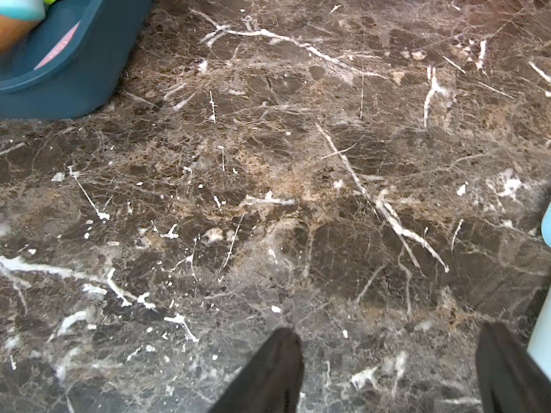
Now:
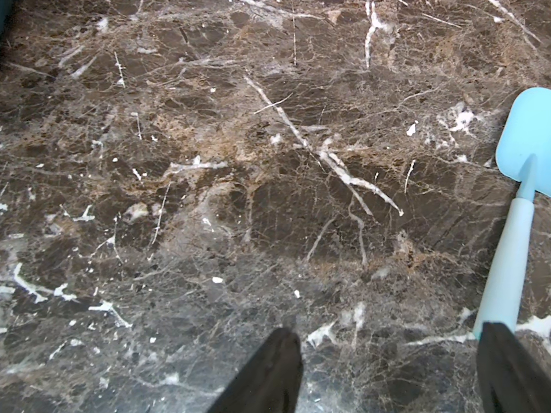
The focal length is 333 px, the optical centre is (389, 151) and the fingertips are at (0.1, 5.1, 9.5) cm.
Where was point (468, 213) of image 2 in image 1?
[511, 279]
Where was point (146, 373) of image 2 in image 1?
[206, 388]
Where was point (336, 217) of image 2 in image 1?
[386, 265]
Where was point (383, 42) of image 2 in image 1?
[440, 105]
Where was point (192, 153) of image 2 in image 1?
[265, 188]
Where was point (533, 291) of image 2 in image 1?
out of view
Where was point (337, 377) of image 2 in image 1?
out of view
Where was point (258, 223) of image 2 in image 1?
[316, 261]
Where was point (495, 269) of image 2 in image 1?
[535, 338]
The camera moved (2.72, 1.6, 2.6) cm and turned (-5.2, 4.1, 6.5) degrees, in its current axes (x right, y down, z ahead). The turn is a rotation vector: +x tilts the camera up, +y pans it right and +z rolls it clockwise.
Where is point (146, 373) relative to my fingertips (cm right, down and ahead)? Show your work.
Same point in image 1: (206, 388)
Lens distortion: small
Without the rotation = (206, 388) rotated by (5.2, -4.1, -6.5) degrees = (212, 373)
Parallax in x = 212 - 146 = 66 px
Pixels from centre = 212 - 389 = -177 px
Depth = (focal length * move right - pixels from centre * move ahead) / parallax = (333 * 2.72 - (-177) * 2.6) / 66 = (905.76 - (-460.2)) / 66 = 1365.96 / 66 = 20.7 cm
Right of the camera: about -15.2 cm
Down from the camera: about 12.8 cm
Offset = (right, down, depth) - fingertips = (-15.2, 12.8, 20.7) - (0.1, 5.1, 9.5) = (-15.3, 7.7, 11.2) cm
Between the fingers? no
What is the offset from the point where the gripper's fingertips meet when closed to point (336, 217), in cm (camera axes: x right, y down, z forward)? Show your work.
Same point in image 1: (386, 265)
Lens distortion: small
Without the rotation = (386, 265) rotated by (5.2, -4.1, -6.5) degrees = (373, 233)
Parallax in x = 373 - 336 = 37 px
Pixels from centre = 373 - 389 = -16 px
Depth = (focal length * move right - pixels from centre * move ahead) / parallax = (333 * 2.72 - (-16) * 2.6) / 37 = (905.76 - (-41.6)) / 37 = 947.36 / 37 = 25.6 cm
Right of the camera: about -4.1 cm
Down from the camera: about 4.7 cm
Offset = (right, down, depth) - fingertips = (-4.1, 4.7, 25.6) - (0.1, 5.1, 9.5) = (-4.2, -0.4, 16.1) cm
Between the fingers? no
